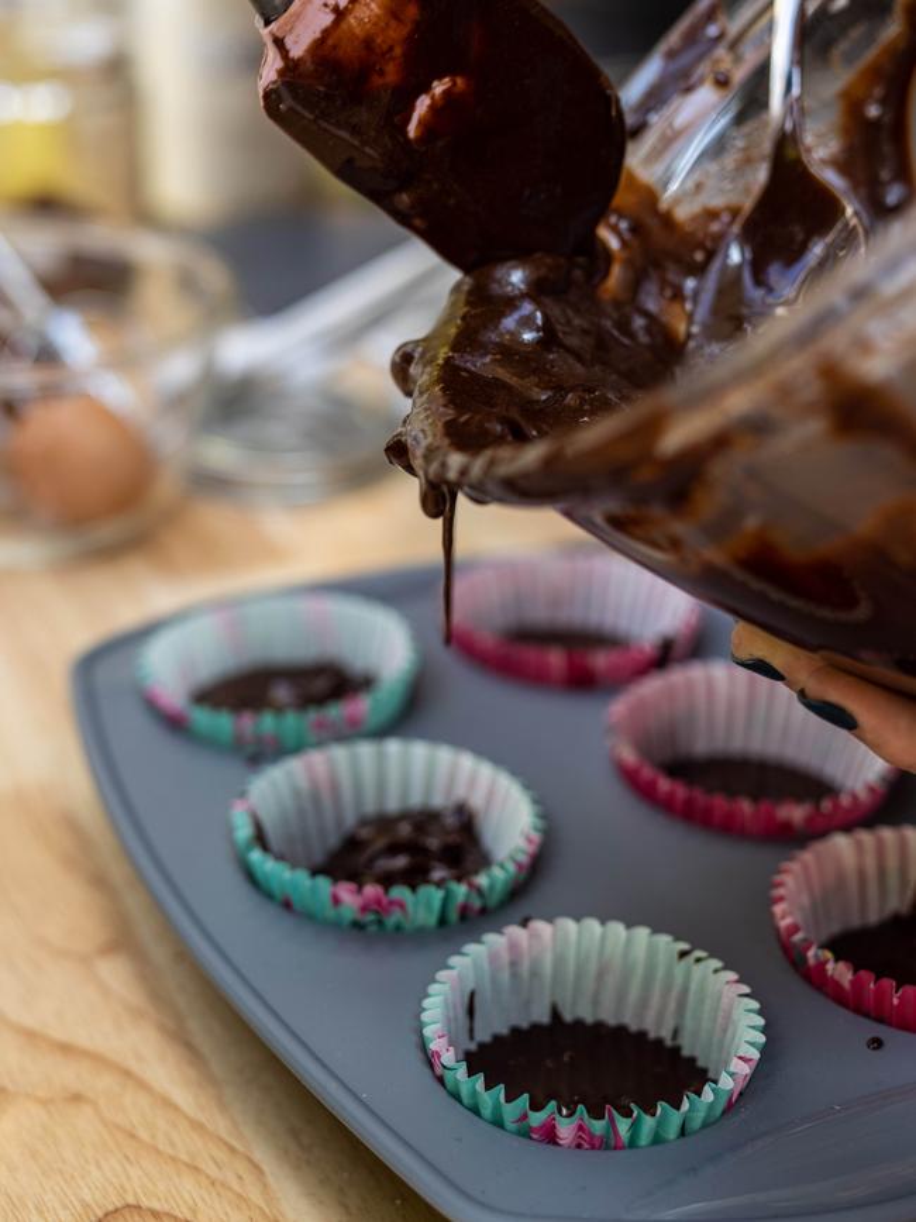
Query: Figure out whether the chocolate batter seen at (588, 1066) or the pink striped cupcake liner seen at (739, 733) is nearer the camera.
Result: the chocolate batter
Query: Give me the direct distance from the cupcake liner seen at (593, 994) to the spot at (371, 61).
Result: around 19.4 cm
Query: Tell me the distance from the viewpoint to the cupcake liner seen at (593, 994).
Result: around 53.6 cm
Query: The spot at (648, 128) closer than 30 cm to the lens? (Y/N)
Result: N
